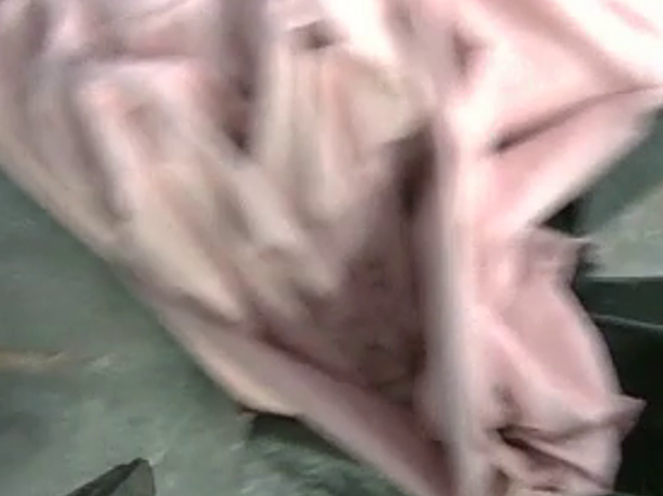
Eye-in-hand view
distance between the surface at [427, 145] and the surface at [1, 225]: 65 millimeters
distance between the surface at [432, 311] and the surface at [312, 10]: 48 millimeters
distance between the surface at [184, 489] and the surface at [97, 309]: 46 millimeters
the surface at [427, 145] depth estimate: 148 millimeters
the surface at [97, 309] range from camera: 165 millimeters
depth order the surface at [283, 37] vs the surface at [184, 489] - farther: the surface at [184, 489]
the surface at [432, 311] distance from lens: 148 millimeters
